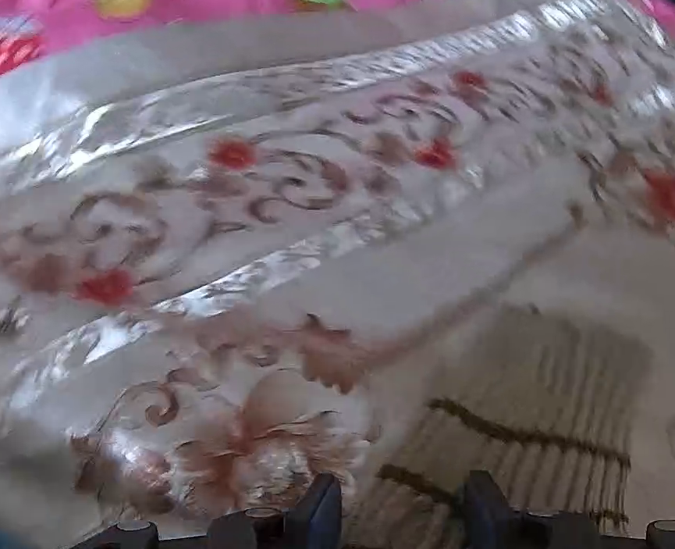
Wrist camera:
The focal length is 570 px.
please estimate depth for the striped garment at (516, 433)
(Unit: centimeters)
16.4

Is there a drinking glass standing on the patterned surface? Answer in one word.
No

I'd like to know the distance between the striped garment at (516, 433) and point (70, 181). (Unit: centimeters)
20.6

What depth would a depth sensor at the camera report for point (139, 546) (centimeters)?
7.8

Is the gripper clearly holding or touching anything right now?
It doesn't clearly hold anything, though its fingers are right by the beige ribbed fabric with dark stripes.

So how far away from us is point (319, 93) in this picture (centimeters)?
31.4

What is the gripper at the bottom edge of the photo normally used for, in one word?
Grasping

